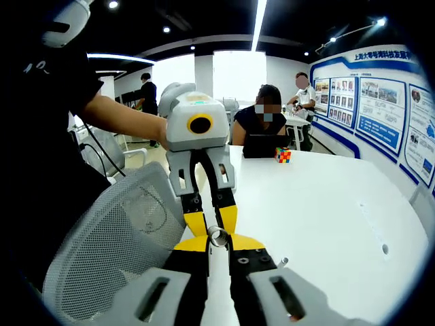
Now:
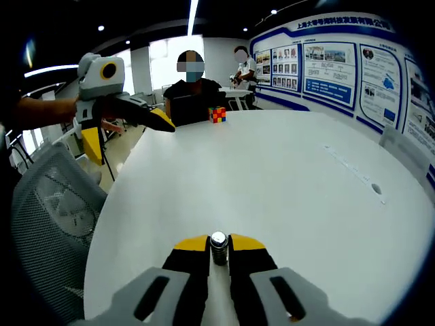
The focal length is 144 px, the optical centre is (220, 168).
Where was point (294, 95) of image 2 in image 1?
[347, 131]
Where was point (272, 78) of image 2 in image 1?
[329, 109]
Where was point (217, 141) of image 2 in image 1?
[282, 185]
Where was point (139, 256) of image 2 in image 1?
[224, 264]
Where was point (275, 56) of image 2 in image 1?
[333, 87]
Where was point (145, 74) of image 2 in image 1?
[207, 82]
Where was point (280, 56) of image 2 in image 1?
[338, 87]
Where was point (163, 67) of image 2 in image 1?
[226, 78]
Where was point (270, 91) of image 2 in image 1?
[325, 122]
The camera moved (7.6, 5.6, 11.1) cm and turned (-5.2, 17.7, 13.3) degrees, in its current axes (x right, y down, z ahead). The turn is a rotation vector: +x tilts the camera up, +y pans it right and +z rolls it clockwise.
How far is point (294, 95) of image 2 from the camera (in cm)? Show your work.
Match in image 1: (347, 131)
Lens distortion: too large to triangulate
Depth by eye ≈ 239.5 cm
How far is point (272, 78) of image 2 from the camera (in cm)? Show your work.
Match in image 1: (329, 109)
Lens distortion: too large to triangulate
Depth by eye ≈ 290.4 cm
